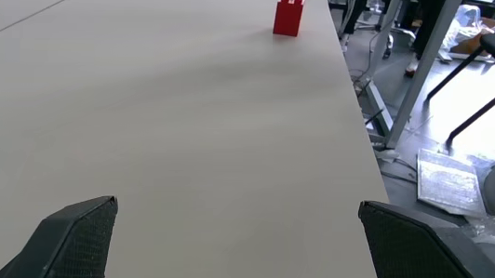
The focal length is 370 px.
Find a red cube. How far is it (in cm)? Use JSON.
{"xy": [287, 16], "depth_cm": 48.3}
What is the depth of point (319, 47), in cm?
45.9
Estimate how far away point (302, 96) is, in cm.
35.1
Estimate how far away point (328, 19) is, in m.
0.551
